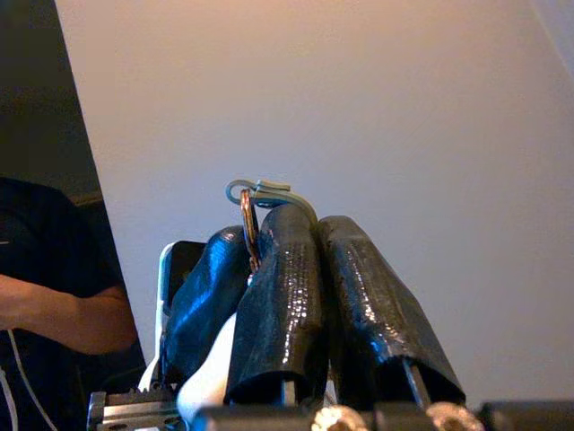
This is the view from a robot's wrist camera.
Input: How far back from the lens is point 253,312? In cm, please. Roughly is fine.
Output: 6 cm
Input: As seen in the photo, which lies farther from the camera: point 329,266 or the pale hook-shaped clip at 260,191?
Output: the pale hook-shaped clip at 260,191
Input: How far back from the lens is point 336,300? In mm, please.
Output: 67 mm
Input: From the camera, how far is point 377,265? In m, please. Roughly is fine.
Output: 0.07 m
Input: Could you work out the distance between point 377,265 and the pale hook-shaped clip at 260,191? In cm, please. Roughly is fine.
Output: 5 cm
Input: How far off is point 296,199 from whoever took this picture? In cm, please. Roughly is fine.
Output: 10 cm
